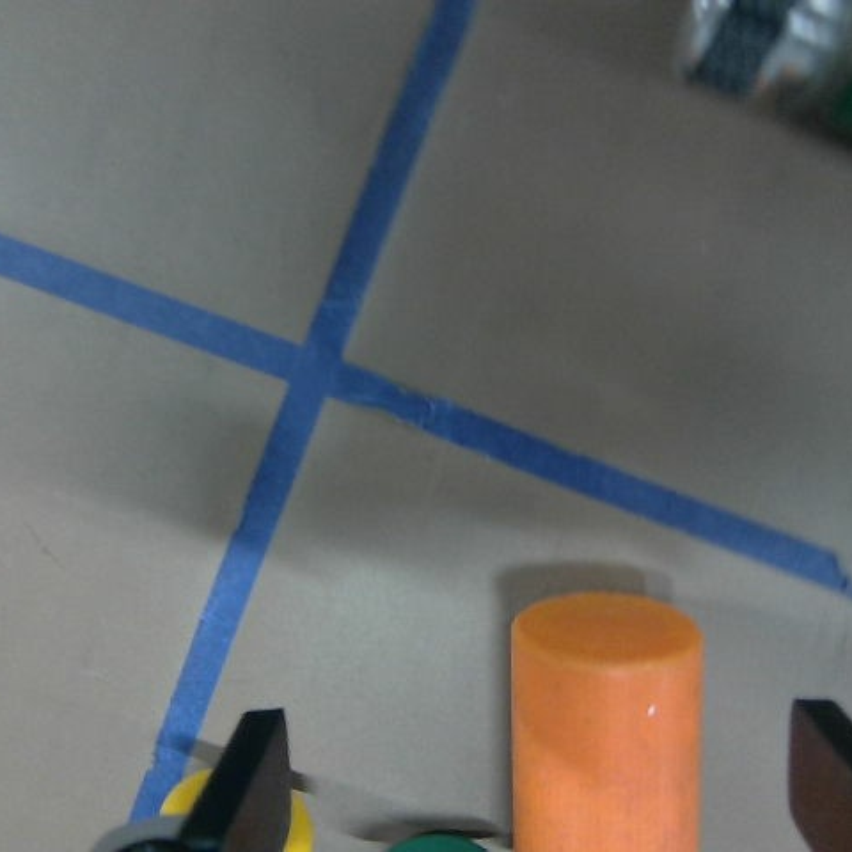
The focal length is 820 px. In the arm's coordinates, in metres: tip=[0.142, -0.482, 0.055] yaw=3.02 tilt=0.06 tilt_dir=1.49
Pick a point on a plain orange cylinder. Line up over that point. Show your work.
Plain orange cylinder: at (606, 712)
Spot straight below the gripper: (517, 630)
Error right in the image ~ 0.020 m
Error up in the image ~ -0.015 m
Image right, in the arm's axes = (cos(yaw), sin(yaw)) = (cos(3.02), sin(3.02)) = (-0.993, 0.121)
Image up, in the arm's axes = (-sin(yaw), cos(yaw)) = (-0.121, -0.993)
Move = error right * image right + error up * image up = 0.020 * (-0.993, 0.121) + (-0.015) * (-0.121, -0.993) = (-0.018, 0.017) m
Goal = tip + move = (0.142, -0.482) + (-0.018, 0.017) = (0.124, -0.465) m
Distance to move = sqrt((-0.018)**2 + 0.017**2) = 0.025 m
Lined up before the move (within 0.02 m)? 0.025 >= 0.02, so no
